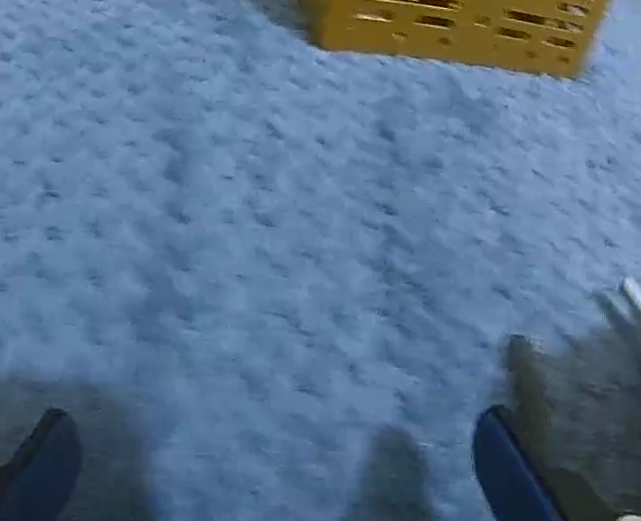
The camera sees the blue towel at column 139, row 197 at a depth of 18 centimeters.
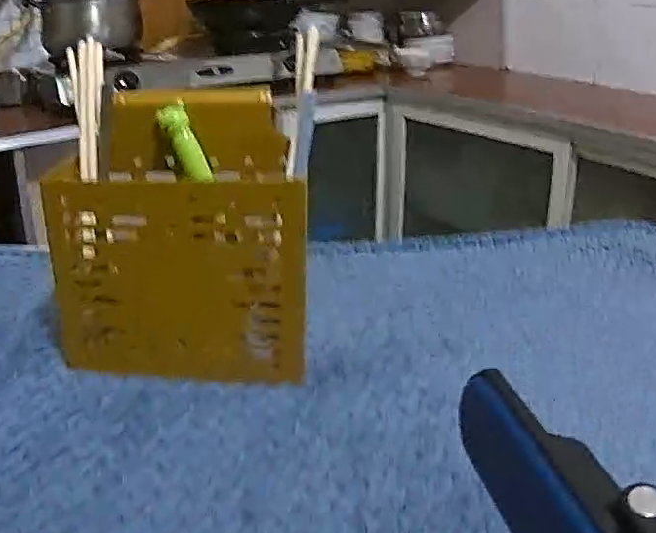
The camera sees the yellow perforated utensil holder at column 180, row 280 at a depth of 33 centimeters.
